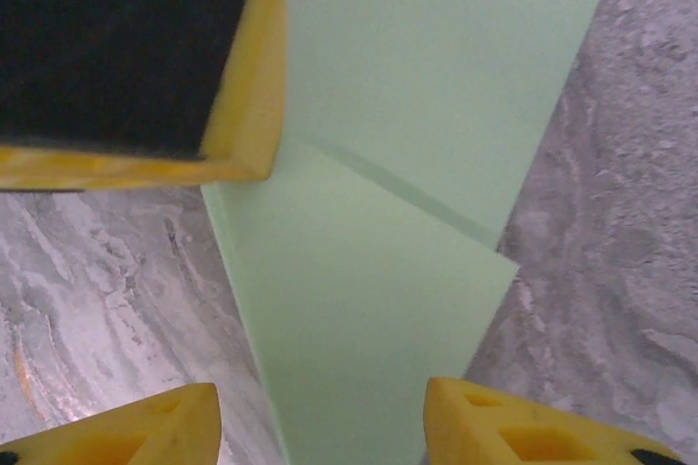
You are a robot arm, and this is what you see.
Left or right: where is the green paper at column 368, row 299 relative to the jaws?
Right for the green paper at column 368, row 299.
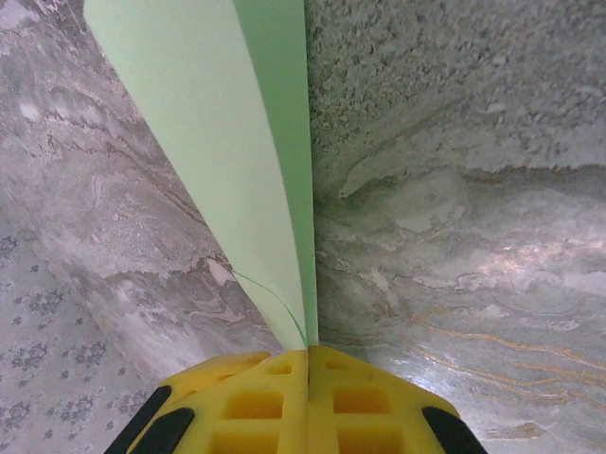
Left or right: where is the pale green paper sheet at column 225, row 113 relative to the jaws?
Left for the pale green paper sheet at column 225, row 113.
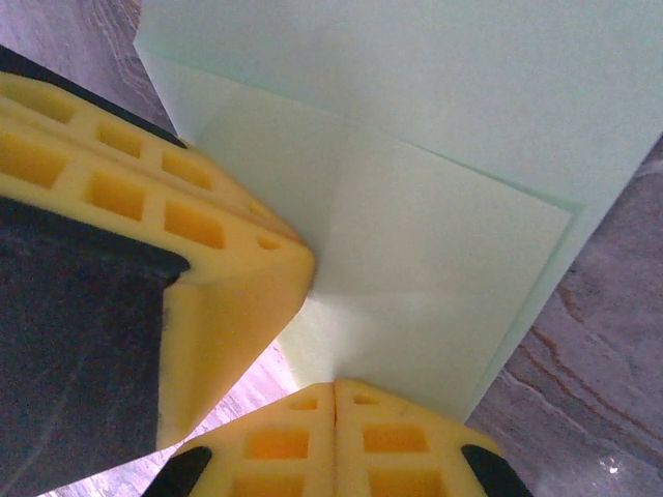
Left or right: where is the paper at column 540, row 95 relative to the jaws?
Right for the paper at column 540, row 95.
